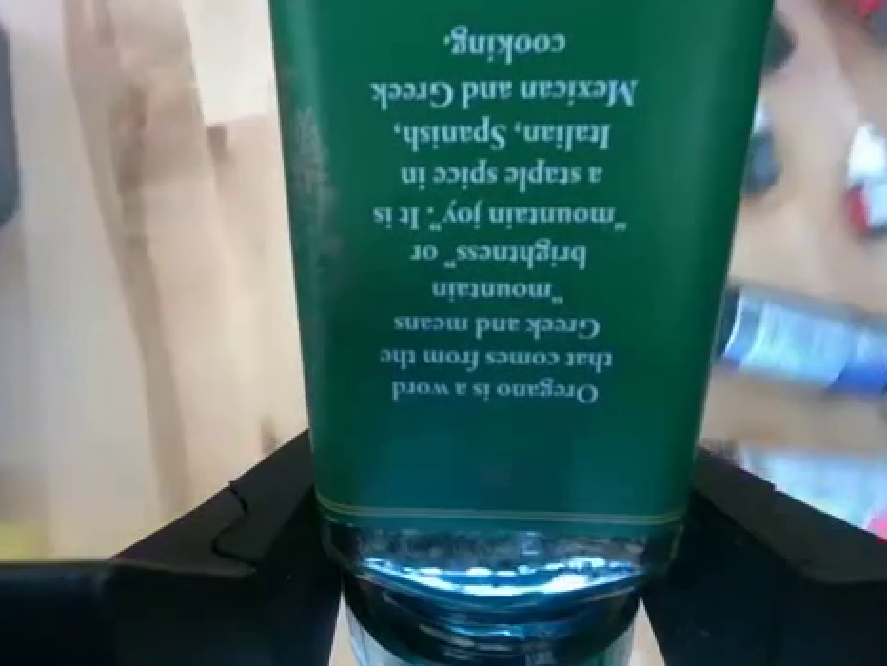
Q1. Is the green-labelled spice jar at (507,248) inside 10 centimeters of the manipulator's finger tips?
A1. Yes.

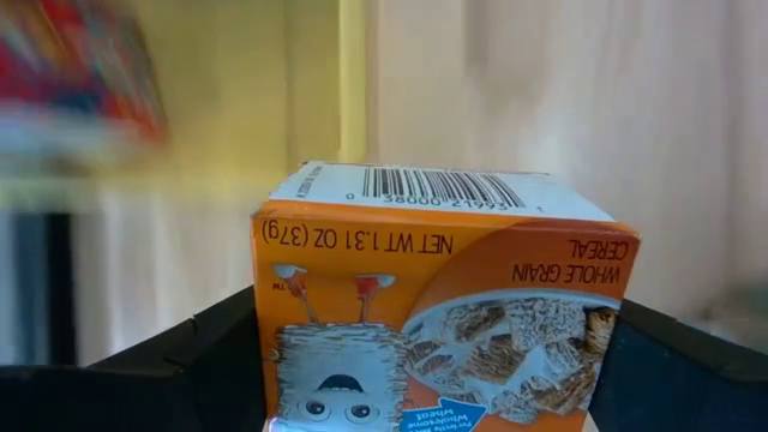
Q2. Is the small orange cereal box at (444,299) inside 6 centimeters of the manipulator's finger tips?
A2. Yes.

